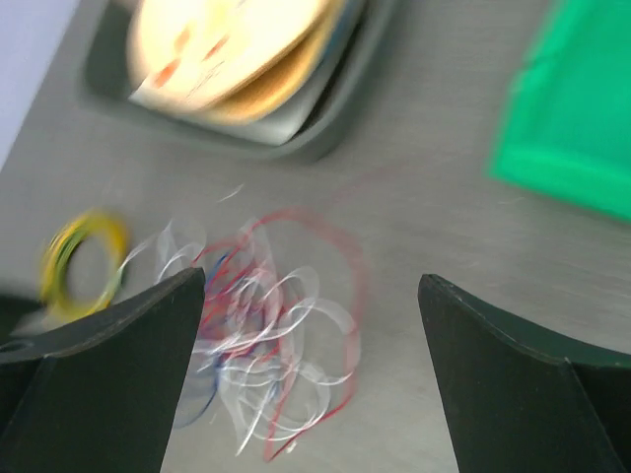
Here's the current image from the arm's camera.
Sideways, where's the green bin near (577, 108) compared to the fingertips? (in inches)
Around 7.5 inches to the right.
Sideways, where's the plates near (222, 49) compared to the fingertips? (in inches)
Around 3.1 inches to the left.
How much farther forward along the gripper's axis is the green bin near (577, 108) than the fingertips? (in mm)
166 millimeters.
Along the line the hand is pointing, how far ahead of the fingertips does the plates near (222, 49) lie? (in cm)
About 24.9 centimeters, forward only.
